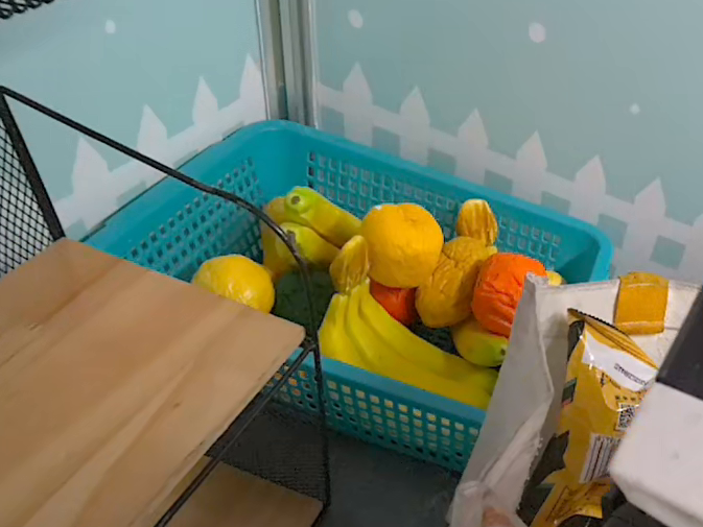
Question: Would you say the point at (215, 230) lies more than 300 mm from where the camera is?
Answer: yes

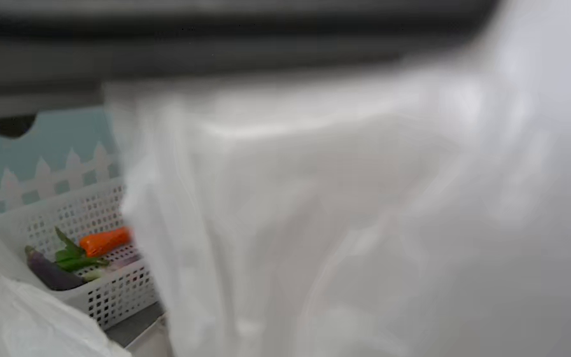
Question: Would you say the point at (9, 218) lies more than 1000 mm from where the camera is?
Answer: no

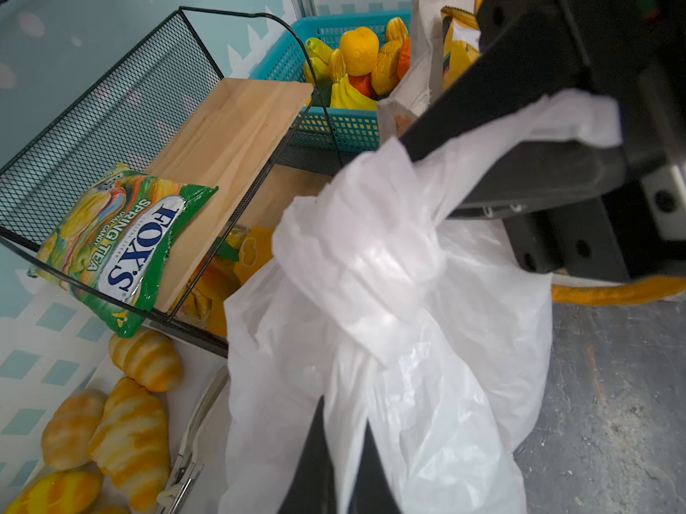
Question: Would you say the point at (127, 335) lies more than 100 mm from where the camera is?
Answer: yes

